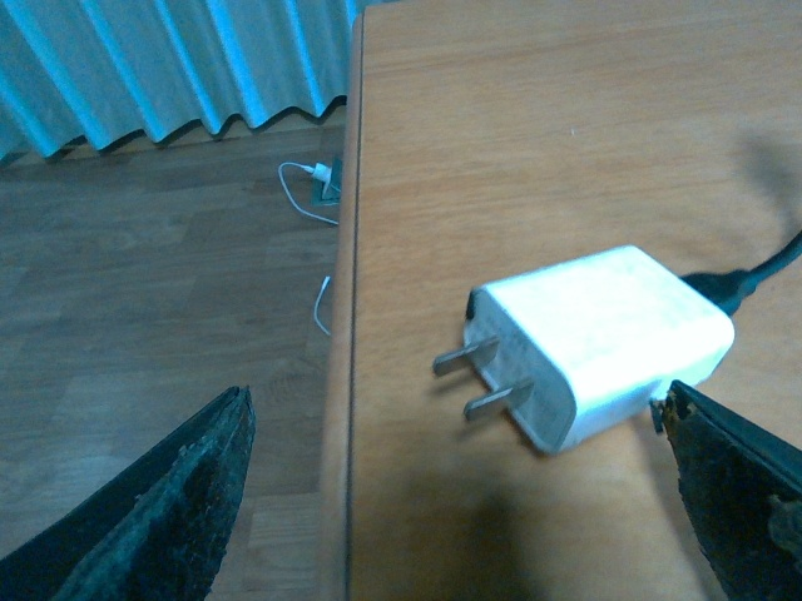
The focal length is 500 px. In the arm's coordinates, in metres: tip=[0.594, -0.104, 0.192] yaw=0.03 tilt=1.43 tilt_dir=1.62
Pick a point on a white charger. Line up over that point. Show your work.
White charger: pixel (603, 346)
Spot straight below the gripper: (447, 472)
Offset right in the image ≈ 0.033 m
Offset up in the image ≈ 0.009 m
Image right, in the arm's axes = (cos(yaw), sin(yaw)) = (cos(0.03), sin(0.03)) = (1.000, 0.030)
Image up, in the arm's axes = (-sin(yaw), cos(yaw)) = (-0.030, 1.000)
Move = offset right * image right + offset up * image up = 0.033 * (1.000, 0.030) + 0.009 * (-0.030, 1.000) = (0.033, 0.010) m
Target = tip + move = (0.594, -0.104) + (0.033, 0.010) = (0.627, -0.094) m
Distance to move = sqrt(0.033^2 + 0.010^2) = 0.034 m
Already lined up (within 0.02 m)? 0.034 >= 0.02, so no
